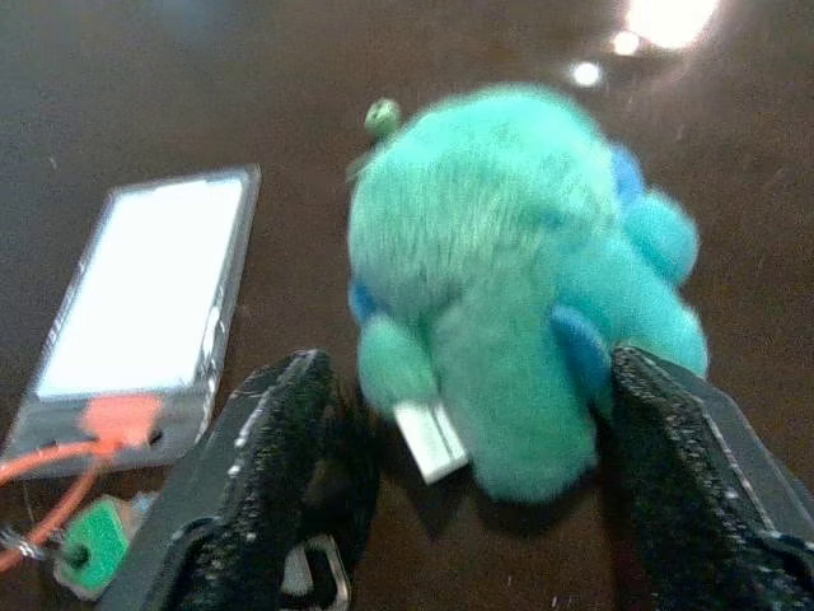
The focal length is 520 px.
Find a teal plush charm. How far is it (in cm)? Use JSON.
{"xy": [509, 267], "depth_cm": 10.4}
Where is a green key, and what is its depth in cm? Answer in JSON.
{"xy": [89, 549], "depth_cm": 13.9}
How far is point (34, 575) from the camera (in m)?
0.142
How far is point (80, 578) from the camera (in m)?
0.136
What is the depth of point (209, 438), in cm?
7.8
